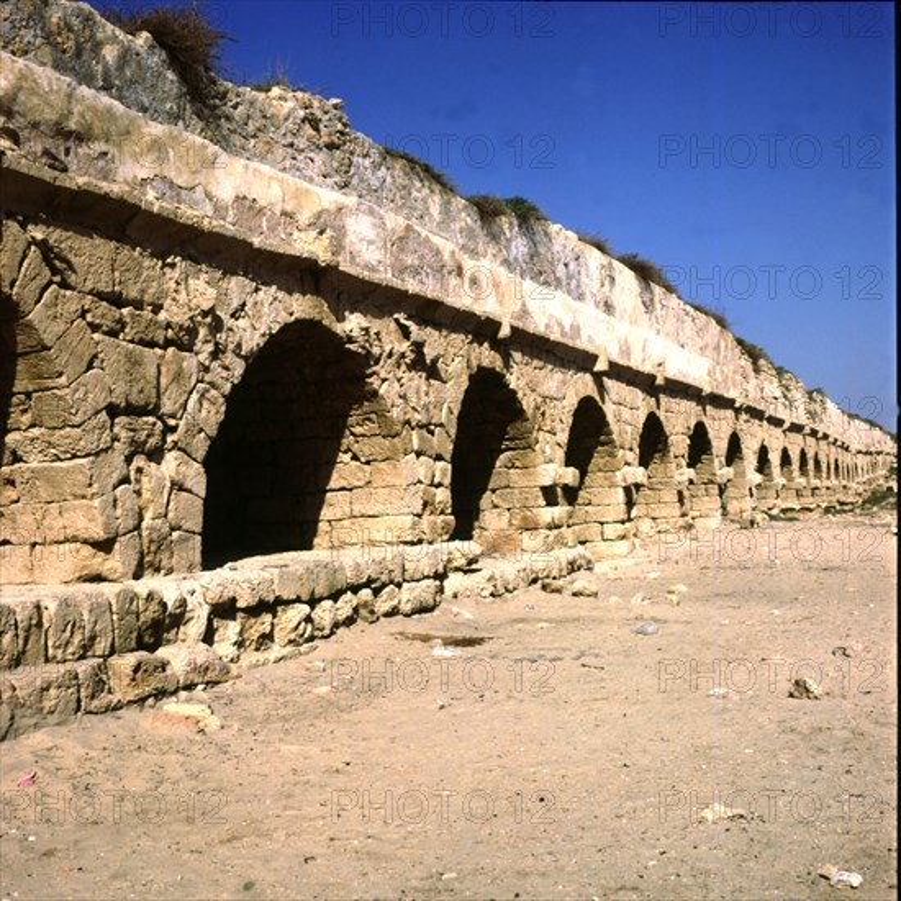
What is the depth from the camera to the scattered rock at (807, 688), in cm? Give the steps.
Edges: (787, 691), (823, 693)
Physical size parallel to the image plane ≈ 18.5 cm
Size in pixels = √((823 - 787)² + (693 - 691)²) = 36 px
Focal length ≈ 1000 px
Depth = focal length · physical size / size in pixels = 1000 · 18.5 / 36 = 513.9 cm
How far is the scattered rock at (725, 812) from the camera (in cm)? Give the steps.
Edges: (697, 817), (746, 811)
Physical size parallel to the image plane ≈ 17.6 cm
Size in pixels = √((746 - 697)² + (817 - 811)²) = 49 px
Depth = focal length · physical size / size in pixels = 1000 · 17.6 / 49 = 359.2 cm
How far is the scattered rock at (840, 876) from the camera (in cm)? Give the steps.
Edges: (818, 872), (862, 883)
Physical size parallel to the image plane ≈ 13.5 cm
Size in pixels = √((862 - 818)² + (883 - 872)²) = 45 px
Depth = focal length · physical size / size in pixels = 1000 · 13.5 / 45 = 300.0 cm
